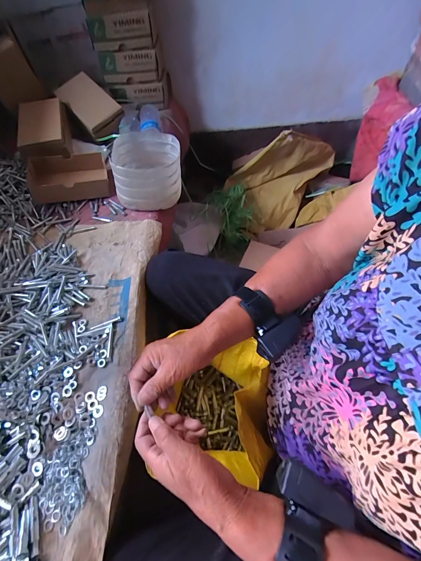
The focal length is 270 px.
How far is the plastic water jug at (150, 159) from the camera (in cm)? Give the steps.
Edges: (146, 118), (145, 211)
Real size ≈ 22.9 cm
Size in the image = √((146 - 145)² + (211 - 118)²) = 93 px
Distance = focal length · real size / size in the image = 270 · 22.9 / 93 = 66.5 cm
